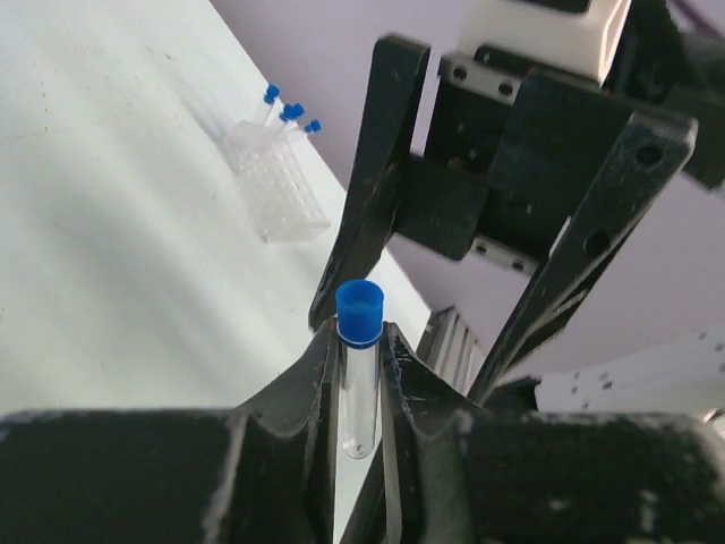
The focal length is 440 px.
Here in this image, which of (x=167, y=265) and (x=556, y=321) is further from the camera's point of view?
(x=167, y=265)

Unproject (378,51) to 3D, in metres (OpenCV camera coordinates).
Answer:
(0.005, -0.091, 0.178)

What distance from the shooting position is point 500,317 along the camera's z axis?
77.4 cm

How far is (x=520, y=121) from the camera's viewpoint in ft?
0.580

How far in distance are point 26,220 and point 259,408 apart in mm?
298

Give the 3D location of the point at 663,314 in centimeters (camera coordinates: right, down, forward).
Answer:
(43.4, 5.7, 64.0)

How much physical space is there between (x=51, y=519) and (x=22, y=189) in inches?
13.54

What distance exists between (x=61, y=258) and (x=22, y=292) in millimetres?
35

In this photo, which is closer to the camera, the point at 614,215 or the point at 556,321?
the point at 614,215

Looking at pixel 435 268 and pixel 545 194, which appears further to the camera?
pixel 435 268

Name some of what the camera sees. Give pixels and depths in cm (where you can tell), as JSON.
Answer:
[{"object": "clear plastic tube rack", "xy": [274, 183]}, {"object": "blue cap", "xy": [360, 312], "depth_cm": 11.5}]

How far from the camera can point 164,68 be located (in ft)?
1.533

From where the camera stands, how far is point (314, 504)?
0.208 feet

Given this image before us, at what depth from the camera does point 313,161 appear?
632 millimetres

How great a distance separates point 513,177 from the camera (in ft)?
0.627

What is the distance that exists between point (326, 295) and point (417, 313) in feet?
1.595

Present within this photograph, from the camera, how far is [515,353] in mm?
172

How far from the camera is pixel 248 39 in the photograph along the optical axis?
69.8 centimetres
